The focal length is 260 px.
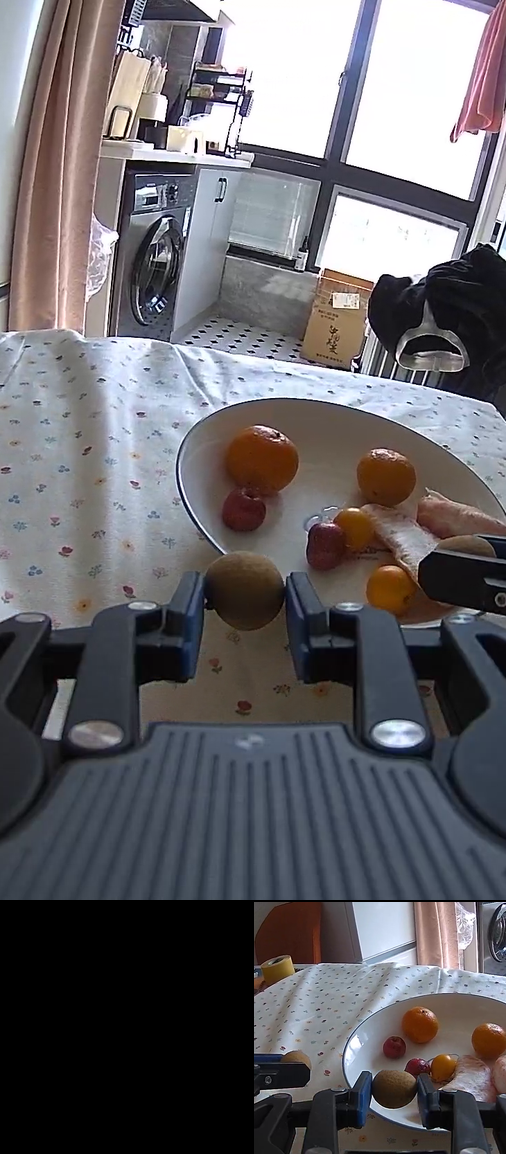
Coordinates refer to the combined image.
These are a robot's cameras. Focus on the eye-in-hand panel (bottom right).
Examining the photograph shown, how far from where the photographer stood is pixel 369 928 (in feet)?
3.506

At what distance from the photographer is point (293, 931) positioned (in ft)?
3.808

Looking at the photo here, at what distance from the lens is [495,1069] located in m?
0.221

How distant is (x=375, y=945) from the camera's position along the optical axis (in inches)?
43.89

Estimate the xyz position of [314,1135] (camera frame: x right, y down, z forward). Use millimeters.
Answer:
(-18, 29, 66)

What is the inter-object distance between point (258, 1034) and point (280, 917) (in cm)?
104.6

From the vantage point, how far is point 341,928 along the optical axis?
3.588 feet

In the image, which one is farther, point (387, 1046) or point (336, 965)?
point (336, 965)

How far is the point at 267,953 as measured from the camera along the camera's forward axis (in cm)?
125.3

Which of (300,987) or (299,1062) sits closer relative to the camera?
(299,1062)

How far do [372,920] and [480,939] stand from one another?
2.759 feet

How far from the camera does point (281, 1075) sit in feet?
0.531

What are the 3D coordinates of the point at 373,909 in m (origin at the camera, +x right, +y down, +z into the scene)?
(-0.032, -0.503, 1.043)

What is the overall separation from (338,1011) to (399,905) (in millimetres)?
891

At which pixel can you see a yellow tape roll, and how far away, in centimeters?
(278, 969), 58.3 centimeters

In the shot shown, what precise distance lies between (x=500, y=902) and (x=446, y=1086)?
70.62 inches

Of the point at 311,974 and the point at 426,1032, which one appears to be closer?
the point at 426,1032

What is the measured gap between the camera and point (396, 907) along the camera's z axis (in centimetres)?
111.1
